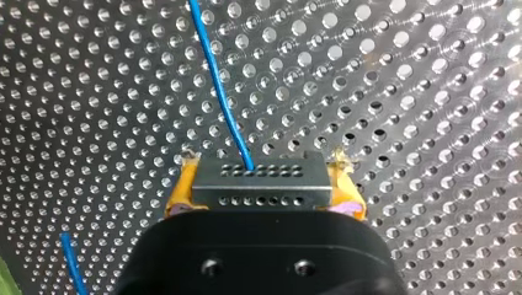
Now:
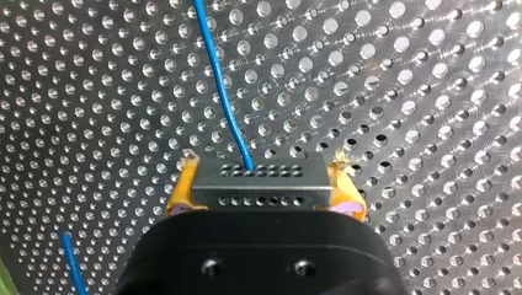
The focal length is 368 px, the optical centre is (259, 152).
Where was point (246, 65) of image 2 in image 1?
[244, 59]
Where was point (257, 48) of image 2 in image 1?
[256, 42]
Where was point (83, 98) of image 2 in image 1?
[79, 92]
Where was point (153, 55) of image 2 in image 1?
[150, 49]
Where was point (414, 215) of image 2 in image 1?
[411, 209]
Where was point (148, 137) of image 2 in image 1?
[145, 130]
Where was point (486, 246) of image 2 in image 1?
[482, 239]
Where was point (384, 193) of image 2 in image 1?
[382, 187]
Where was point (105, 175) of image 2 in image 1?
[102, 168]
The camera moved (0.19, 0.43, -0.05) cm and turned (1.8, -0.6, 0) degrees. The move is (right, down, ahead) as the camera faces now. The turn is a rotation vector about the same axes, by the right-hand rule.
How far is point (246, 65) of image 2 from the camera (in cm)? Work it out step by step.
Same point in image 1: (244, 59)
Lens distortion: small
Corrected for the turn = (244, 59) rotated by (-1.8, 0.6, 0) degrees = (248, 71)
Disparity in y = 71 − 65 = 6 px, too small to triangulate
Depth by eye ≈ 25.9 cm
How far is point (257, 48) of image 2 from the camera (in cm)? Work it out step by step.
Same point in image 1: (256, 42)
Lens distortion: small
Corrected for the turn = (256, 42) rotated by (-1.8, 0.6, 0) degrees = (260, 54)
Disparity in y = 54 − 48 = 6 px, too small to triangulate
Depth by eye ≈ 25.2 cm
